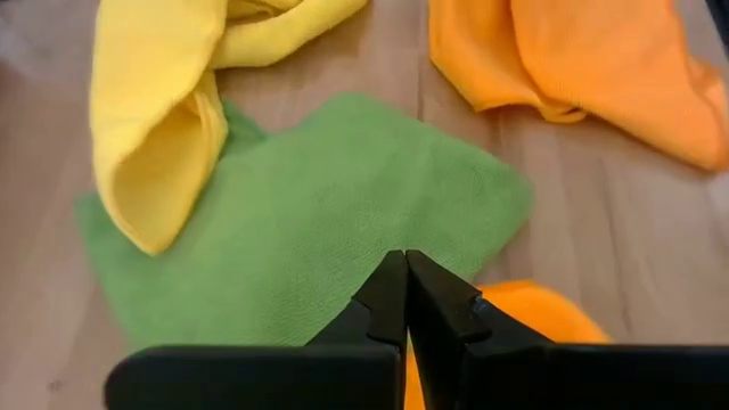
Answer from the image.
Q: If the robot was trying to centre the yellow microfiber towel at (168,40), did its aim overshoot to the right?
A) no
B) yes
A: B
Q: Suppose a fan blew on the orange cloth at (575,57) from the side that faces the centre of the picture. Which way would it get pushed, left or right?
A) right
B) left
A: A
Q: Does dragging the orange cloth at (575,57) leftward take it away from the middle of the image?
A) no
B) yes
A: A
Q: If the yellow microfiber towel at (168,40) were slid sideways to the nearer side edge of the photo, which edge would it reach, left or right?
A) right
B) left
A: B
